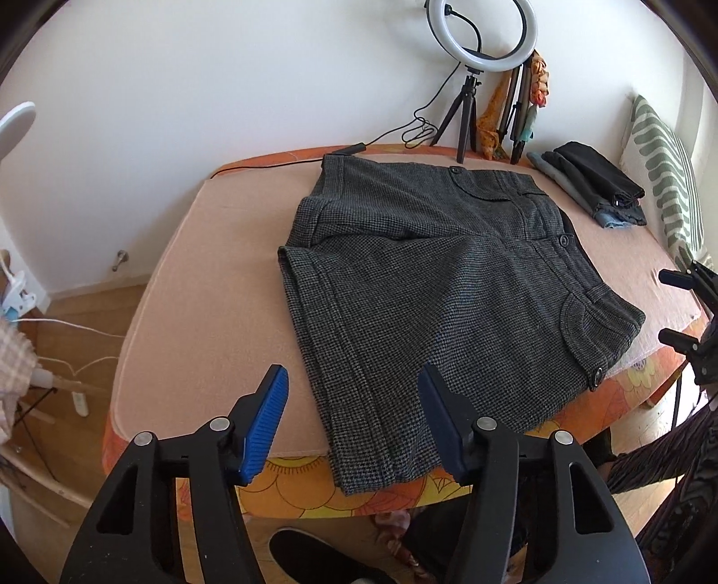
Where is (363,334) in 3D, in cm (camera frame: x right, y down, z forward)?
(0.8, 3.0, 23.0)

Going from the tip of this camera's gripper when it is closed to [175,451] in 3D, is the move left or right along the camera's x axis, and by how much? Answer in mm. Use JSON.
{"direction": "left", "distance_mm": 53}

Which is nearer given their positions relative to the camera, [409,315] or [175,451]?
[175,451]

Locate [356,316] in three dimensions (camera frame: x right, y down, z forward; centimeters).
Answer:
(0.2, 1.5, 24.3)

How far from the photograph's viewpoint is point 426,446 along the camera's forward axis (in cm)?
16.6

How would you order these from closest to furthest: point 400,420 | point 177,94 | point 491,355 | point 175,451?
point 175,451 < point 400,420 < point 491,355 < point 177,94

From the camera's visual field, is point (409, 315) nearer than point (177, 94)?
Yes

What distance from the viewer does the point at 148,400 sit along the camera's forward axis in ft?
0.643

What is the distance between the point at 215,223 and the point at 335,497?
0.383 m

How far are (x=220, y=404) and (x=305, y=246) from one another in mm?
184

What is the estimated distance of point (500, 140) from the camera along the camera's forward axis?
53.4 cm

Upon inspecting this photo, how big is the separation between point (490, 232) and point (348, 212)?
17.2 centimetres

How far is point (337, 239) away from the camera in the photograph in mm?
295

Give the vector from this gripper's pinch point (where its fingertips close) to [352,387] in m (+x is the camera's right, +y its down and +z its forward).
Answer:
(-0.001, 0.030, 0.066)

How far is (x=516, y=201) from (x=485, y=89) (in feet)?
1.206

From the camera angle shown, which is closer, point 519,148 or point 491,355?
point 491,355

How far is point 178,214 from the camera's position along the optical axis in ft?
2.074

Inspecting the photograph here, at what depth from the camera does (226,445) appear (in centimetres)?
6.7

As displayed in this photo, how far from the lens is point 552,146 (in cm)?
55.3

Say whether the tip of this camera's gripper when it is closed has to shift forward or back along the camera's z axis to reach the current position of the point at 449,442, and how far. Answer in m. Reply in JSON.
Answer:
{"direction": "back", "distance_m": 0.058}

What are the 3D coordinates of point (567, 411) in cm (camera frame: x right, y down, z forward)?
(19.4, 10.2, 18.0)

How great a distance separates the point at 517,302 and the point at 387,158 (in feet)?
1.267

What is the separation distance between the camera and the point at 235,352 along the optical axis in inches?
9.13

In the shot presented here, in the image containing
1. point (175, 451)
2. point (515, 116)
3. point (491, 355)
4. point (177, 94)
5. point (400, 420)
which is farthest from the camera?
point (515, 116)

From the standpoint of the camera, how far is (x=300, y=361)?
0.741ft

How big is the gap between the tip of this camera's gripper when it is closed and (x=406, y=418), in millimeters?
63

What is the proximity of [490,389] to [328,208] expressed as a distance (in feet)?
0.792
